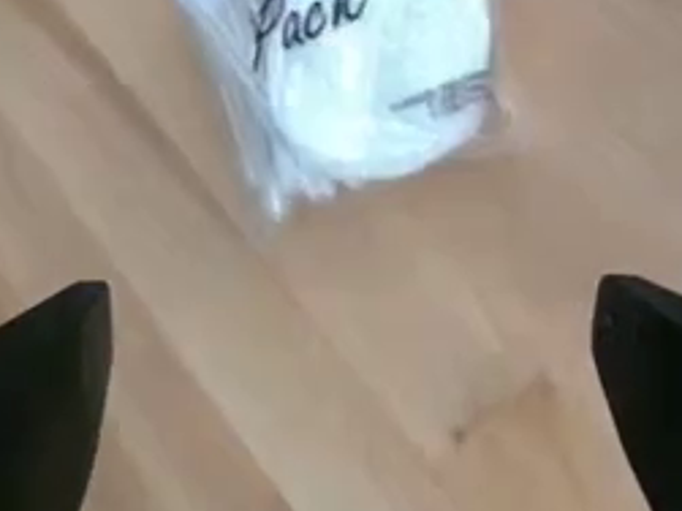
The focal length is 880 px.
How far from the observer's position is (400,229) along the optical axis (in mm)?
235

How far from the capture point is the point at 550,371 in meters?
0.221

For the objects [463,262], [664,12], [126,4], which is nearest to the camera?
[664,12]

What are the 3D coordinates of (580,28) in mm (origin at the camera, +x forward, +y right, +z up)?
(205, 55, 53)

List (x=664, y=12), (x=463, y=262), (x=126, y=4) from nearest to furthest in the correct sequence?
(x=664, y=12) → (x=463, y=262) → (x=126, y=4)

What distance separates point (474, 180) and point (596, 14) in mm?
49

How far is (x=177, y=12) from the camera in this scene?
26.3 cm

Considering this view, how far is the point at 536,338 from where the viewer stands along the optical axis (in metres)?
0.221

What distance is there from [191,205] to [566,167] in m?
0.115

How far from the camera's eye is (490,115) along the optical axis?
0.718 ft

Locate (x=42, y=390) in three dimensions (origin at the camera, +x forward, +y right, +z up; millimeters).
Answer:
(83, -28, -12)

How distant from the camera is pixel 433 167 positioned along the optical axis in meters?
0.228

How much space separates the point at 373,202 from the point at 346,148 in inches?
1.03

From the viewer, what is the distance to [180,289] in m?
0.276

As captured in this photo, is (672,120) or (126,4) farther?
(126,4)

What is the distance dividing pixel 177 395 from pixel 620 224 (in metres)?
0.147

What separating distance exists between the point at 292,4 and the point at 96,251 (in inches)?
4.72

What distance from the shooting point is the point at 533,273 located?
0.219 metres

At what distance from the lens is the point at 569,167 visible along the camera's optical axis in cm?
21.1

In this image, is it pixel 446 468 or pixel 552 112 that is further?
pixel 446 468

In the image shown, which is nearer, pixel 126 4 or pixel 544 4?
pixel 544 4

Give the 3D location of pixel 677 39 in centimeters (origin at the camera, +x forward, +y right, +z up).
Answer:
(19.5, 7.4, 4.8)

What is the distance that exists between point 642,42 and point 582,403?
8.5 cm
